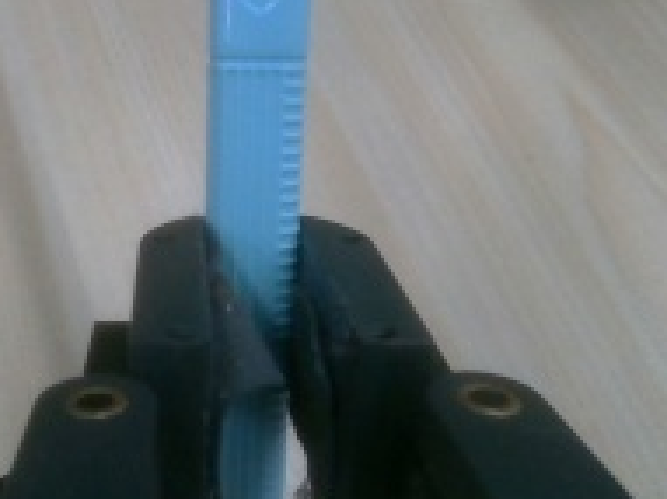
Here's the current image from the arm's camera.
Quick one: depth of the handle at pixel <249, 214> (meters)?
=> ~0.085 m
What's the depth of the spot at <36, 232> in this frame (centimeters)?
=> ~16.5 cm
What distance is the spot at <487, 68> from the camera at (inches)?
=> ~9.0 in
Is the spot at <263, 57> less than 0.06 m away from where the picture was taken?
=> No
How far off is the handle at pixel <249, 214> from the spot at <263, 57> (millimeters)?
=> ~17 mm
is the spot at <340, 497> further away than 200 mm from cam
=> No
